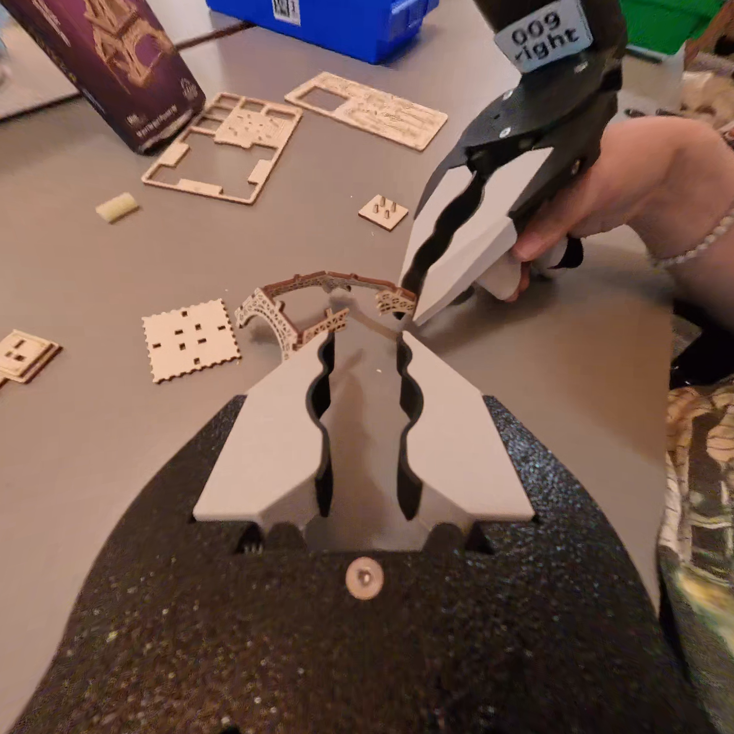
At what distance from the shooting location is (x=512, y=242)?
0.496 ft

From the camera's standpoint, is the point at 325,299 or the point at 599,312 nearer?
the point at 325,299

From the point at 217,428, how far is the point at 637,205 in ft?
0.88

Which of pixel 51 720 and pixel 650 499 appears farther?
pixel 650 499

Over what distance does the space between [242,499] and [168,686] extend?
2.9cm

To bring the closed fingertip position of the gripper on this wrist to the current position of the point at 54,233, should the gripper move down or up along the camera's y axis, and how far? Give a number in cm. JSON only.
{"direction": "up", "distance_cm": 7.8}

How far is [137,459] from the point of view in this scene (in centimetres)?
15.1

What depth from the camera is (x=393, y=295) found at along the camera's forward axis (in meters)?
0.16

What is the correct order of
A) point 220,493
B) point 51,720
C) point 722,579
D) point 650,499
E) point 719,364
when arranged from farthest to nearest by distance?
point 719,364
point 650,499
point 722,579
point 220,493
point 51,720

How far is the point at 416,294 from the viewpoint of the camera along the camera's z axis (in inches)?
6.85

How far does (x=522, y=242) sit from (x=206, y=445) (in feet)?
0.58

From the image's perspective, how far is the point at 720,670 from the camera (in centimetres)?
12.4

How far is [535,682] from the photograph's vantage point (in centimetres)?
4.0

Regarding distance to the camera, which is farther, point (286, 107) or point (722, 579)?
point (286, 107)

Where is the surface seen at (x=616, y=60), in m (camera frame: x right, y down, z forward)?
(0.119, -0.146, 0.146)

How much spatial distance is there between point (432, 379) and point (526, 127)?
0.15m

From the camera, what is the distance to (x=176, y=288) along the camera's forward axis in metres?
0.20

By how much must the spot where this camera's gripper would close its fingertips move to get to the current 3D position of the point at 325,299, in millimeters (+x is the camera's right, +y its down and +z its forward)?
(-28, -32, 60)

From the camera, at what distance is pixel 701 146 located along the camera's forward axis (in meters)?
0.18

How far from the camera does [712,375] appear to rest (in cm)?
31.9

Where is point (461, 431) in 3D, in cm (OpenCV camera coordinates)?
(2.5, 1.7, 8.3)

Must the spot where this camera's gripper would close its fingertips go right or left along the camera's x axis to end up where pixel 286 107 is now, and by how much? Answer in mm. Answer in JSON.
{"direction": "left", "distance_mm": 84}

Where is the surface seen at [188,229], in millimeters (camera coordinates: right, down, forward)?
(-133, -103, 230)

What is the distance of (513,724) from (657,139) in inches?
10.24

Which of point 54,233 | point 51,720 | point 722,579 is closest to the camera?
point 51,720

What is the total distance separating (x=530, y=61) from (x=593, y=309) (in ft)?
0.54

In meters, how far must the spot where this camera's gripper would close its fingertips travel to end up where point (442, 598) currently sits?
0.12
